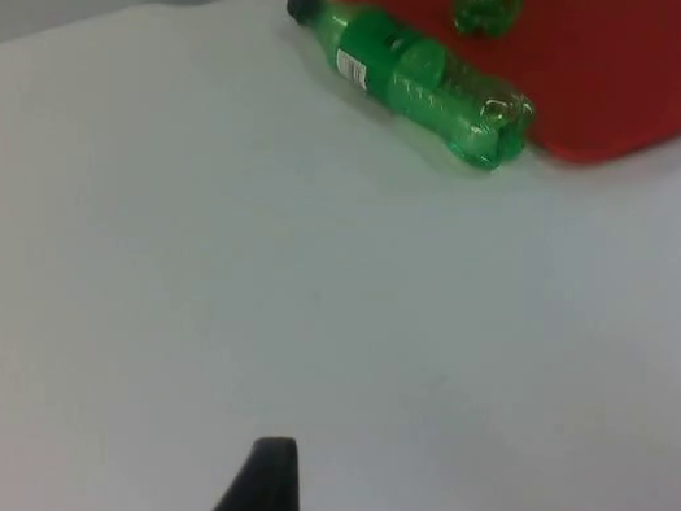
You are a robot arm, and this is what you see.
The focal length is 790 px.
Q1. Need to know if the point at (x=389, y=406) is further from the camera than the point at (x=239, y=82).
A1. no

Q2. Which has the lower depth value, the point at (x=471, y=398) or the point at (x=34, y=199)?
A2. the point at (x=471, y=398)

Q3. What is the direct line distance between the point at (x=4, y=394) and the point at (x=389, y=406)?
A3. 22.0 cm

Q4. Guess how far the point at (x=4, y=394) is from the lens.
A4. 45.3 cm

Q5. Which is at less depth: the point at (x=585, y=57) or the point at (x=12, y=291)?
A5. the point at (x=12, y=291)

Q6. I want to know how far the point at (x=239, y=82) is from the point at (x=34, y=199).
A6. 19.2 cm

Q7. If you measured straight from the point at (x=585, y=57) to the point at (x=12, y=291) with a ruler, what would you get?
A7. 47.8 cm

